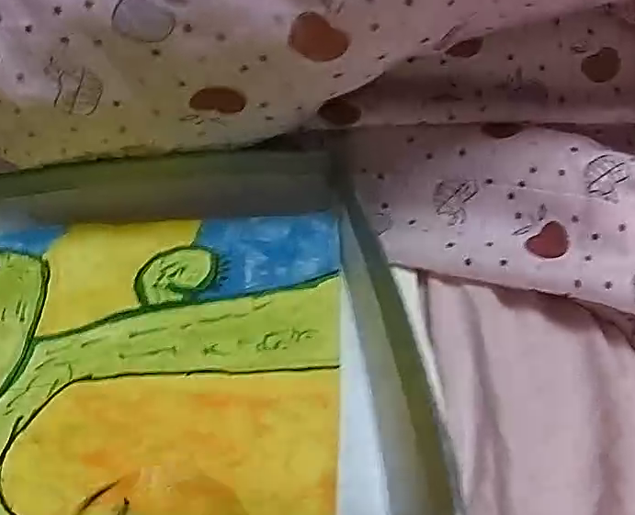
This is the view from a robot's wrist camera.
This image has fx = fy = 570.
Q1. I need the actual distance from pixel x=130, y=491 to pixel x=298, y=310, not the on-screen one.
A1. 3.9 inches

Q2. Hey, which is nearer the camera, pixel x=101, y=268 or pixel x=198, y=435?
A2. pixel x=198, y=435

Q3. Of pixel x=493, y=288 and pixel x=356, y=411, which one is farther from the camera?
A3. pixel x=493, y=288

